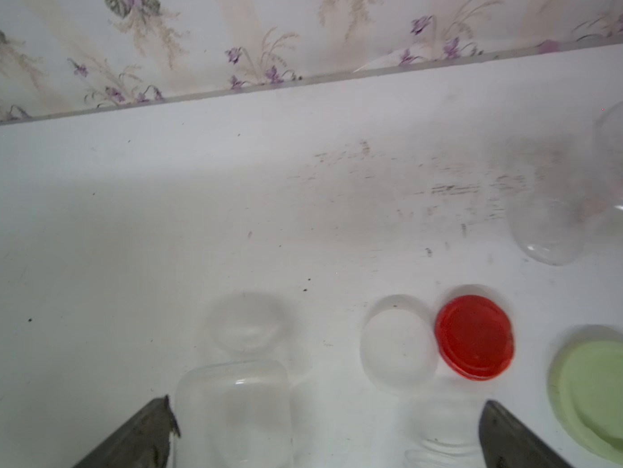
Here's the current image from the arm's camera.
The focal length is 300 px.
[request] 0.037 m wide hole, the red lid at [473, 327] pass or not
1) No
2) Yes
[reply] 1)
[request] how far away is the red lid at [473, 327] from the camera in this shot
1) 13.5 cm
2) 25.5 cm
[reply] 2)
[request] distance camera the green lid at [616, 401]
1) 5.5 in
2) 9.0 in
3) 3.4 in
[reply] 2)
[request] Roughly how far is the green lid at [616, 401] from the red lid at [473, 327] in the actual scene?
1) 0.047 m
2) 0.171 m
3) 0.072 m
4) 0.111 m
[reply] 4)
